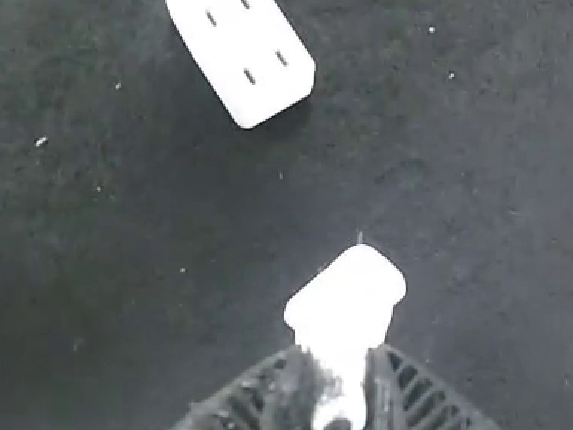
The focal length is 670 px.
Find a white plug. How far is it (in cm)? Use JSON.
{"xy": [256, 63], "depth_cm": 21.4}
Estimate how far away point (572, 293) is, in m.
0.25
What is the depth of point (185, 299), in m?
0.22
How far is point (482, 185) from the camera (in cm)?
24.7
